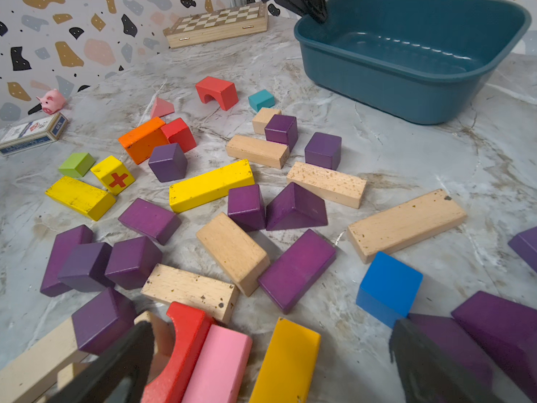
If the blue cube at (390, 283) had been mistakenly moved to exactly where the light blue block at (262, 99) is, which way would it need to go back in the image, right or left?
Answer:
Right.
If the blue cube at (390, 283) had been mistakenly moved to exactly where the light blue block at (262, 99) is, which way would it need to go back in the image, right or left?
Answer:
Right.
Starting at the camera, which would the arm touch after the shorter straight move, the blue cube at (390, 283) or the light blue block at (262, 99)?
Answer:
The blue cube.
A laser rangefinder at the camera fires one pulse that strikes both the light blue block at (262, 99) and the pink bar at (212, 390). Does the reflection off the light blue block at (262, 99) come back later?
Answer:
Yes.
